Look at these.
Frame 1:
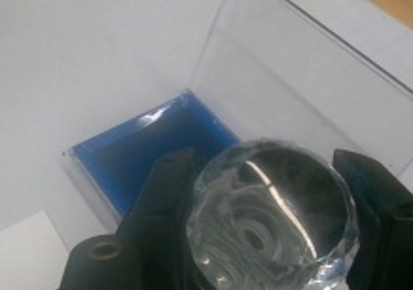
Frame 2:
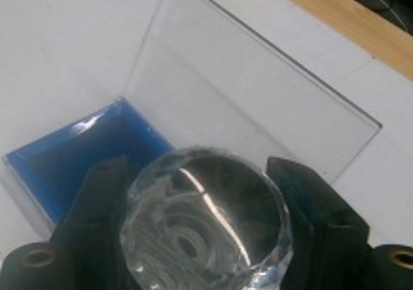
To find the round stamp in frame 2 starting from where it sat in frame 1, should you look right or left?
Left.

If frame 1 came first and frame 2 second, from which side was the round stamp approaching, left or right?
Right.

